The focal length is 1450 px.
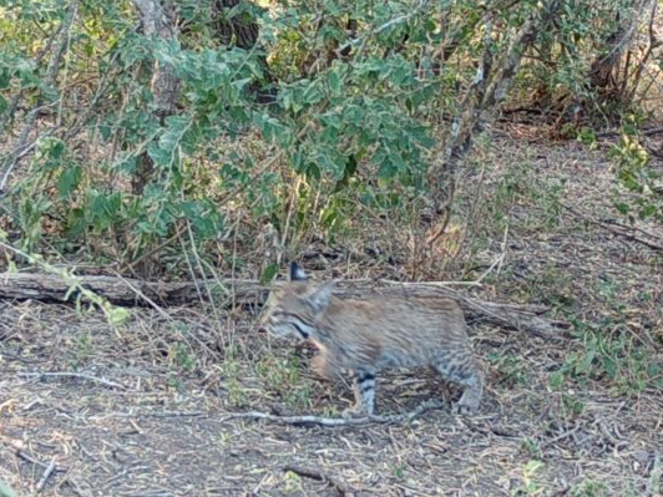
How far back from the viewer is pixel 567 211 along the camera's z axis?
1014 cm

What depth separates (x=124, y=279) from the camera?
7270 mm

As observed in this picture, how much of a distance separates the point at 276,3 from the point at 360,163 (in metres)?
1.07

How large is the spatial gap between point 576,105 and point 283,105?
501cm

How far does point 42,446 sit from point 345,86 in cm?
245

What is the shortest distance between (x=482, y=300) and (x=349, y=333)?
138 cm

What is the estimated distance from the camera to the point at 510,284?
28.4 feet

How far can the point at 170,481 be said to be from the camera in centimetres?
619

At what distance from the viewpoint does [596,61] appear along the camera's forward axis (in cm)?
1151

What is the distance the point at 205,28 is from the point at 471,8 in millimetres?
1427

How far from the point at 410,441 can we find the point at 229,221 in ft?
6.80

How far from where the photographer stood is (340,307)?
727 centimetres

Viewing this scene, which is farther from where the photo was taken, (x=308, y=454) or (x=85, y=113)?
(x=85, y=113)

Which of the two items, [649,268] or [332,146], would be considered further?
[649,268]

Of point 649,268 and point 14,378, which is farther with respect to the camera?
point 649,268

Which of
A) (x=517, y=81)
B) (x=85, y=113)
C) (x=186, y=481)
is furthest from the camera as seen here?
(x=517, y=81)

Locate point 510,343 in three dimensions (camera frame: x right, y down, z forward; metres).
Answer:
(0.98, 0.52, 8.00)

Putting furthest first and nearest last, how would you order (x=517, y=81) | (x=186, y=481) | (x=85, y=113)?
(x=517, y=81)
(x=85, y=113)
(x=186, y=481)

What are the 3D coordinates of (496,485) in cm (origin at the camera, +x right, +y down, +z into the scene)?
(73, 105, 643)

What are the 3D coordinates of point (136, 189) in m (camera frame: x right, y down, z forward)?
(-1.10, -0.33, 8.10)

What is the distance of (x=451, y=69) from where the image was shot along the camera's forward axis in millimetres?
8143

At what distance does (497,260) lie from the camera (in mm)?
8382

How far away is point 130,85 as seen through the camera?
7.75 m
